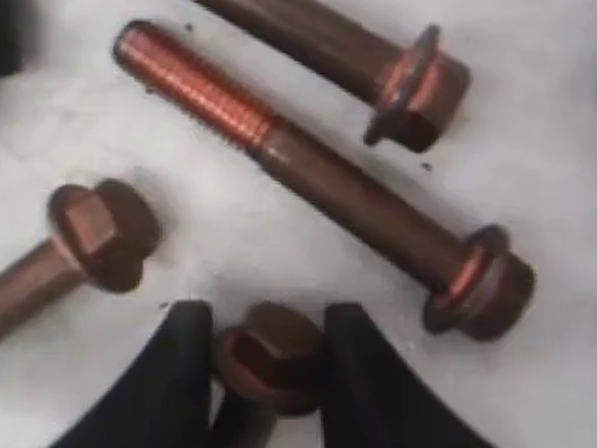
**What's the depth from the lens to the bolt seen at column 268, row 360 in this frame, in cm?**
10.6

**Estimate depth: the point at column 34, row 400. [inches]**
5.3

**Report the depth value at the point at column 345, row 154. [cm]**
11.7

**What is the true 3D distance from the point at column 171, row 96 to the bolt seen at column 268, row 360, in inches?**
1.7

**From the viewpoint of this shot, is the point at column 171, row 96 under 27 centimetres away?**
yes

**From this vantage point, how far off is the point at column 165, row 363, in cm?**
9.4

